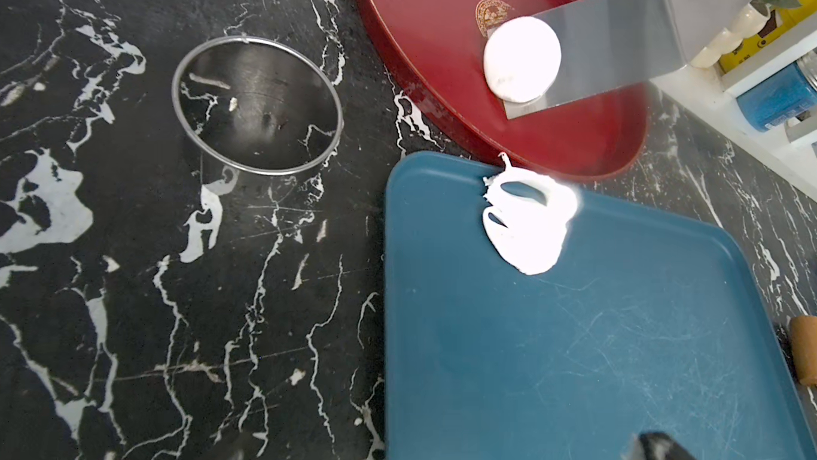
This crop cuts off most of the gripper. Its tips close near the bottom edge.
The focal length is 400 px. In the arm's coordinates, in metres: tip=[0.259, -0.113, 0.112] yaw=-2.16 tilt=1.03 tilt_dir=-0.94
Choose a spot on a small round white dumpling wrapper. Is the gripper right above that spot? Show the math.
Small round white dumpling wrapper: pixel (522, 49)
Going straight down, the gripper lands at: (330, 450)
Gap right in the image ≈ 0.107 m
Gap up in the image ≈ 0.259 m
Image right, in the arm's axes = (cos(yaw), sin(yaw)) = (cos(-2.16), sin(-2.16)) = (-0.556, -0.831)
Image up, in the arm's axes = (-sin(yaw), cos(yaw)) = (0.831, -0.556)
Move = gap right * image right + gap up * image up = 0.107 * (-0.556, -0.831) + 0.259 * (0.831, -0.556) = (0.156, -0.233) m
New position = tip + move = (0.259, -0.113) + (0.156, -0.233) = (0.415, -0.346) m
Distance to move = sqrt(0.156^2 + (-0.233)^2) = 0.280 m
Lined up (within 0.02 m)? 0.280 >= 0.02, so no
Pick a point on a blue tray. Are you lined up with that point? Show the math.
Blue tray: pixel (534, 368)
Going straight down, the gripper lands at: (330, 450)
Gap right in the image ≈ 0.115 m
Gap up in the image ≈ 0.040 m
Image right, in the arm's axes = (cos(yaw), sin(yaw)) = (cos(-2.16), sin(-2.16)) = (-0.556, -0.831)
Image up, in the arm's axes = (-sin(yaw), cos(yaw)) = (0.831, -0.556)
Move = gap right * image right + gap up * image up = 0.115 * (-0.556, -0.831) + 0.040 * (0.831, -0.556) = (-0.031, -0.118) m
New position = tip + move = (0.259, -0.113) + (-0.031, -0.118) = (0.228, -0.231) m
Distance to move = sqrt((-0.031)^2 + (-0.118)^2) = 0.122 m
Lined up (within 0.02 m)? 0.122 >= 0.02, so no
